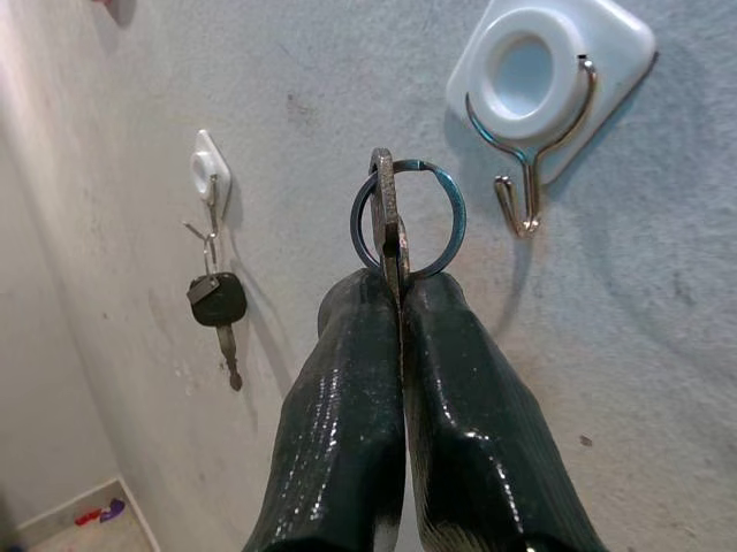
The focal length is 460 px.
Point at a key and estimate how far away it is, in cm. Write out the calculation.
Position in the image: (215, 293)
Edges: (210, 274), (242, 384)
Size in the image = √((242 - 210)² + (384 - 274)²) = 115 px
True size ≈ 7.6 cm
Depth = focal length · true size / size in the image = 460 · 7.6 / 115 = 30.4 cm
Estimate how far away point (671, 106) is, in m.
0.094
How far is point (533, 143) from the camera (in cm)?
11.5
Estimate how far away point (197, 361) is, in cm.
41.9
